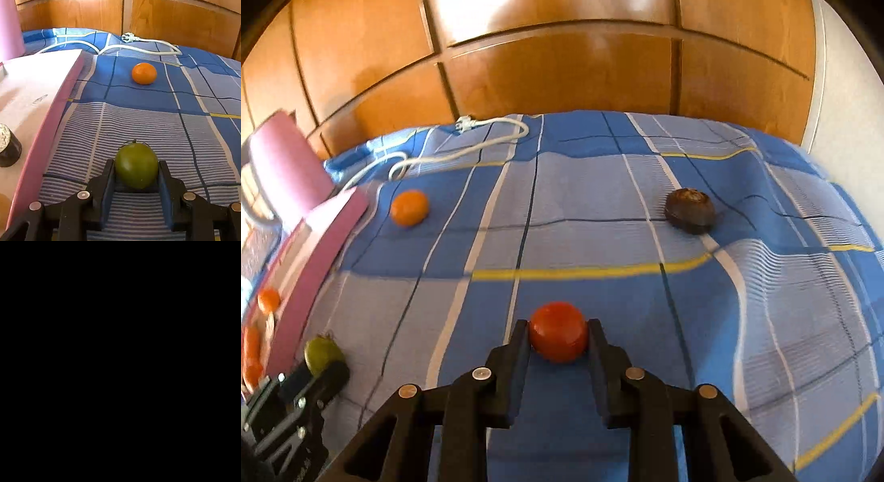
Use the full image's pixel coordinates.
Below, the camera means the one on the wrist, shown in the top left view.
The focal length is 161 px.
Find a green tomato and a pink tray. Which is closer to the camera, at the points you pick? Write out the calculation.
Green tomato: at (136, 165), depth ~ 10.3 cm
Pink tray: at (50, 123), depth ~ 12.8 cm
Compare the depths: 10.3 < 12.8
Closer to the camera: green tomato
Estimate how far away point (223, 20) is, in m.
0.380
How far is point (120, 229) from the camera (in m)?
0.089
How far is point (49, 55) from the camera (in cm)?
23.7
